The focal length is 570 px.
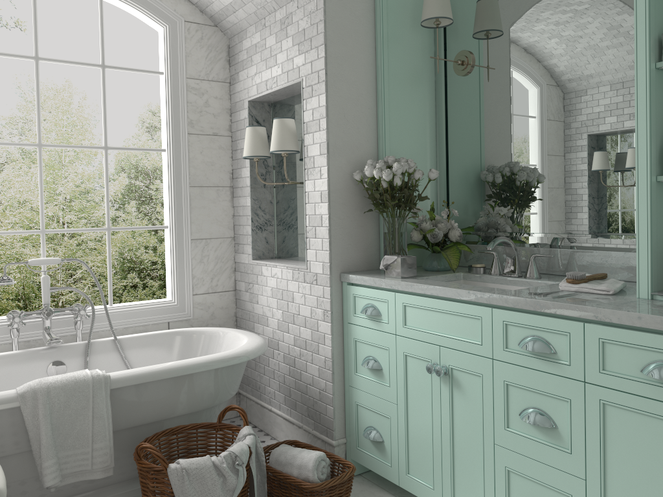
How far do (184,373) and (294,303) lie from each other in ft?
2.91

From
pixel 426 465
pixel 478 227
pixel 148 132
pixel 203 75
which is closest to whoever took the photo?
pixel 426 465

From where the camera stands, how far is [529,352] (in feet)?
7.27

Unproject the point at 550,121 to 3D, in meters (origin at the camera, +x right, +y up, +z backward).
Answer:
(1.11, 0.52, -2.91)

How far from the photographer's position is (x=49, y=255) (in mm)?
8095

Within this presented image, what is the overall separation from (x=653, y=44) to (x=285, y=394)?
273 centimetres

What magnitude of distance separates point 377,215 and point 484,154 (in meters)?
0.70

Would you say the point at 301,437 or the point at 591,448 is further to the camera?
the point at 301,437

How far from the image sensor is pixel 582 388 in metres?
2.03

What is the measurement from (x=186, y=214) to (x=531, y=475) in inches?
106

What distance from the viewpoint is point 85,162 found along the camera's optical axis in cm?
835

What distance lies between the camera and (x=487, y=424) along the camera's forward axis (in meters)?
2.39

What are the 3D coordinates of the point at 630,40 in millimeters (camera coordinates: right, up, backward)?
(1338, 822, -2563)

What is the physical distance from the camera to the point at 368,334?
9.94 ft

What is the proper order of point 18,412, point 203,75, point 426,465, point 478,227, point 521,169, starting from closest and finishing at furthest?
point 18,412 < point 426,465 < point 521,169 < point 478,227 < point 203,75

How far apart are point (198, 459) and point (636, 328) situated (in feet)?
5.60

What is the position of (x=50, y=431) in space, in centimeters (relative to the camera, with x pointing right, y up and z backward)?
(-117, -86, -238)

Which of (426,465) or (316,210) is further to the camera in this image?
(316,210)

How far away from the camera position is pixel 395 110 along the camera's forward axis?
3.36m

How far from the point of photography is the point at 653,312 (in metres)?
1.86

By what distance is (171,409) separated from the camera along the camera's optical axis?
2.86 m

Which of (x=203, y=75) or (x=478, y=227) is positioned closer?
(x=478, y=227)

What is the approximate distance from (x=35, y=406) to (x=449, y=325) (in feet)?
5.90
